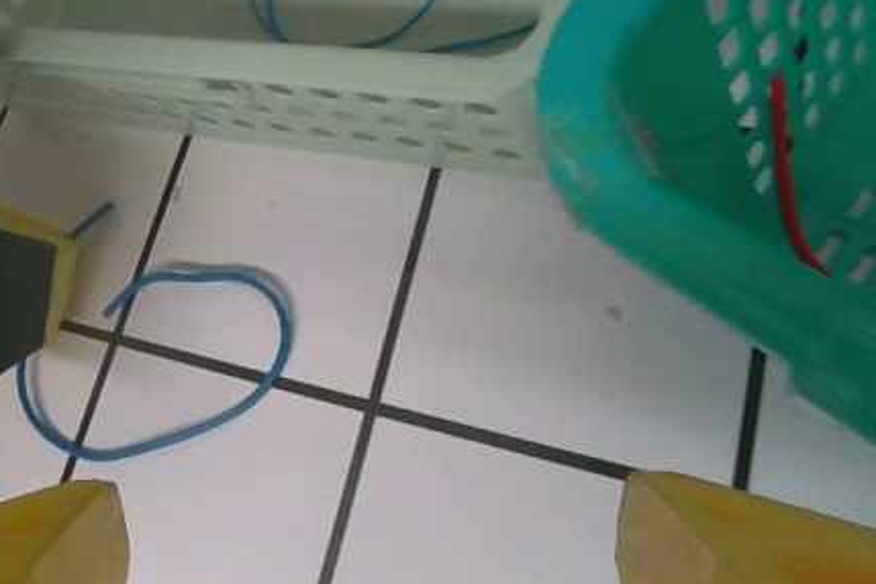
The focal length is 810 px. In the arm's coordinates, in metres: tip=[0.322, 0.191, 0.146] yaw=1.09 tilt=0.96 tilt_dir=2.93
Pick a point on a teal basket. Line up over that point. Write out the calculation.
Teal basket: at (660, 195)
Spot straight below the gripper: (555, 562)
Offset right in the image ~ 0.038 m
Offset up in the image ~ 0.048 m
Image right, in the arm's axes = (cos(yaw), sin(yaw)) = (cos(1.09), sin(1.09)) = (0.462, 0.887)
Image up, in the arm's axes = (-sin(yaw), cos(yaw)) = (-0.887, 0.462)
Move = offset right * image right + offset up * image up = 0.038 * (0.462, 0.887) + 0.048 * (-0.887, 0.462) = (-0.025, 0.056) m
Target = tip + move = (0.322, 0.191) + (-0.025, 0.056) = (0.297, 0.247) m
Length of the move = sqrt((-0.025)**2 + 0.056**2) = 0.061 m
Lined up before moving (within 0.02 m)? 0.061 >= 0.02, so no
